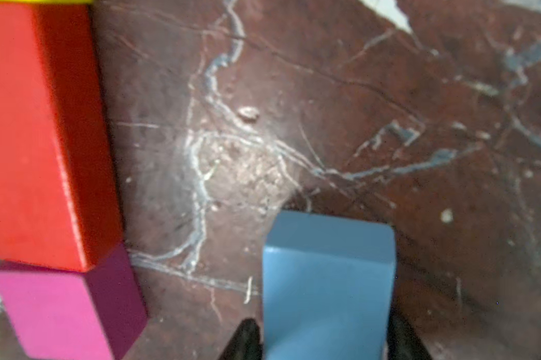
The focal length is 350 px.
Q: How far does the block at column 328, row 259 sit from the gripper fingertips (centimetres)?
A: 3.3 centimetres
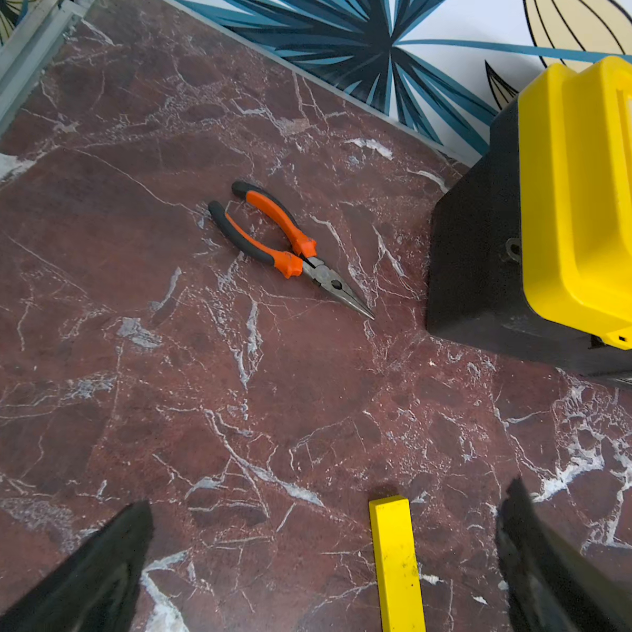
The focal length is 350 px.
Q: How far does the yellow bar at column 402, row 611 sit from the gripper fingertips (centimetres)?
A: 23.8 centimetres
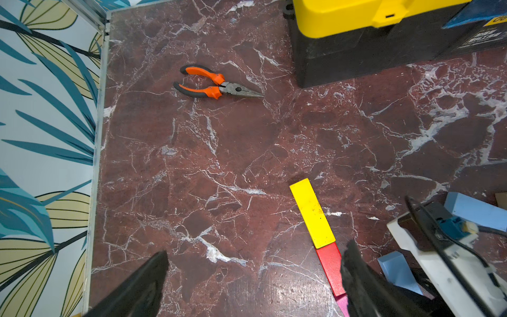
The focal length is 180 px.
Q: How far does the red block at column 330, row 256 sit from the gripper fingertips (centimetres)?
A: 20.2 centimetres
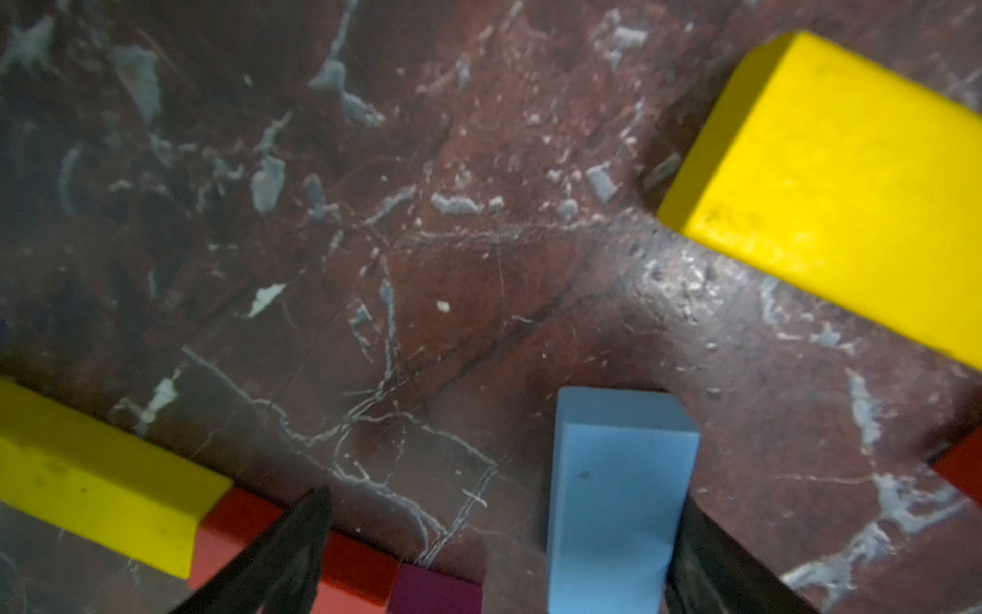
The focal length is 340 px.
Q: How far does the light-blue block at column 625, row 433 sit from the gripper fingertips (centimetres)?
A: 4.4 centimetres
